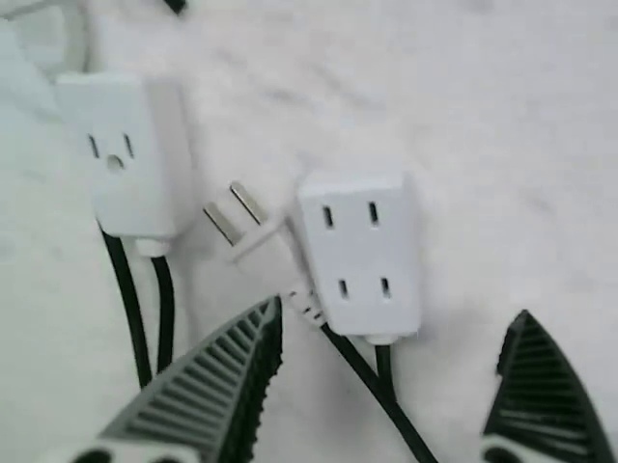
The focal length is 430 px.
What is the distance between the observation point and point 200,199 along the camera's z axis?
5.88 inches

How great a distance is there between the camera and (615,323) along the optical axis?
12.6 cm

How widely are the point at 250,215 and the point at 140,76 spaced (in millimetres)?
53

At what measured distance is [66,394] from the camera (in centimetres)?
20.4

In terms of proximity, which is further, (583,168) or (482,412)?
(482,412)

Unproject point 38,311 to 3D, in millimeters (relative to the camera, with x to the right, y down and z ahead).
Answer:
(-117, 34, 190)

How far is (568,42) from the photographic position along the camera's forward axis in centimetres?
10.7

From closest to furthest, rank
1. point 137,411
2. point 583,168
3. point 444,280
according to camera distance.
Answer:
1. point 137,411
2. point 583,168
3. point 444,280

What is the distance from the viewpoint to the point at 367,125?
0.414ft

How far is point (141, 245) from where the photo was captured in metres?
0.15

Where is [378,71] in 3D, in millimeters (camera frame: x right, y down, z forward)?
(19, -44, 120)

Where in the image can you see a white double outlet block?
(363, 252)

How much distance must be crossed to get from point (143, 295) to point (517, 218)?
0.14m

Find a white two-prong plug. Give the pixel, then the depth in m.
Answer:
(273,255), 0.148 m

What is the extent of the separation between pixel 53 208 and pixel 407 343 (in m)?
0.14

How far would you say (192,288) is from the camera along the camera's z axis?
16.3 cm

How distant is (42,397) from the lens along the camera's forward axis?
0.21m

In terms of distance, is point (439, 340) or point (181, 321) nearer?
point (439, 340)

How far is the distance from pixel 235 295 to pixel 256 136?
5.9 centimetres
